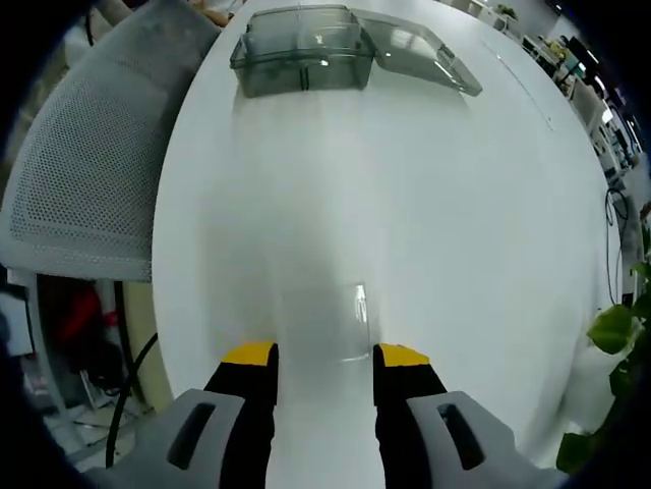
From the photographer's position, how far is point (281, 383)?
11.5 centimetres

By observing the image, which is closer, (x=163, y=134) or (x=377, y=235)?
(x=377, y=235)

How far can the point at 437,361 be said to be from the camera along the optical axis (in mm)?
118

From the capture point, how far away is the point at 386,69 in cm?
12.4

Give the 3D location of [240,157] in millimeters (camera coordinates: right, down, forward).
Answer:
(-63, -67, 140)

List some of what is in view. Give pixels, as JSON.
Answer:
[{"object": "mesh chair", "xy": [93, 153]}, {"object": "box", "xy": [306, 52]}, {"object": "small clear divider", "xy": [356, 324]}]

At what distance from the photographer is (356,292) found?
0.412 feet

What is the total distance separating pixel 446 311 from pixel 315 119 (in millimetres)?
169

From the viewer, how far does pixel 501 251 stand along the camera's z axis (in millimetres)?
131

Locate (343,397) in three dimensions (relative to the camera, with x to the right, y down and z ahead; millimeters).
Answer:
(11, 96, 114)

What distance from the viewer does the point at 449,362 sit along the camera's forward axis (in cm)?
11.7

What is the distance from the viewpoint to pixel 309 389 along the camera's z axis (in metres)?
0.115

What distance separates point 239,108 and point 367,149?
11.8 centimetres

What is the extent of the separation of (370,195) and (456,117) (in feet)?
0.441

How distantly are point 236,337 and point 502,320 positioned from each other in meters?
0.199

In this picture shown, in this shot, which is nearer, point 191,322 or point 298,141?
point 191,322

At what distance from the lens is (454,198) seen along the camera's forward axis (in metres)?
0.137
